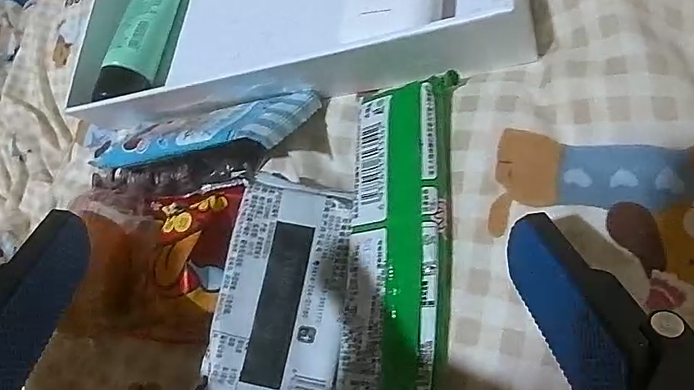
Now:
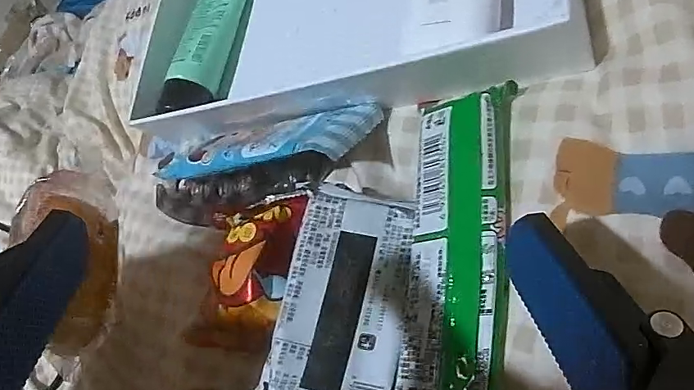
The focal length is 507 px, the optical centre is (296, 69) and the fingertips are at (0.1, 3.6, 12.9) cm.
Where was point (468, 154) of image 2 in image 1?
[408, 144]
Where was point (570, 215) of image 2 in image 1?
[514, 206]
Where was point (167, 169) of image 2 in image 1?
[103, 157]
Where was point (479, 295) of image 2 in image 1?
[421, 286]
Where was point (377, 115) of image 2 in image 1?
[313, 104]
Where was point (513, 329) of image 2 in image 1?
[455, 322]
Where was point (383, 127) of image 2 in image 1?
[320, 116]
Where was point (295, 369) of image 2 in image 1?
[234, 363]
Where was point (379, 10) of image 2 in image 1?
out of view
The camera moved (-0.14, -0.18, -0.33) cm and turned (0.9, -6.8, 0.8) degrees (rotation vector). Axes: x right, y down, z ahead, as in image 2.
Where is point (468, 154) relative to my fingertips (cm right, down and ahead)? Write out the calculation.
In image 1: (408, 144)
Lens distortion: small
Corrected for the turn = (408, 144) rotated by (-0.9, 6.8, -0.8) degrees = (475, 153)
Parallax in x = 475 - 468 = 7 px, too small to triangulate
Estimated depth ≈ 15.3 cm
Right of the camera ≈ 5.5 cm
Down from the camera ≈ 2.7 cm
Offset = (right, down, depth) - fingertips = (5.5, 2.7, 15.3) - (0.1, 3.6, 12.9) = (5.4, -0.9, 2.4) cm
Between the fingers? no
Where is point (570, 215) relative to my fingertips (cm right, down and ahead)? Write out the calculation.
In image 1: (514, 206)
Lens distortion: too large to triangulate
Estimated depth ≈ 12.2 cm
Right of the camera ≈ 7.6 cm
Down from the camera ≈ 4.1 cm
Offset = (right, down, depth) - fingertips = (7.6, 4.1, 12.2) - (0.1, 3.6, 12.9) = (7.5, 0.5, -0.7) cm
Between the fingers? no
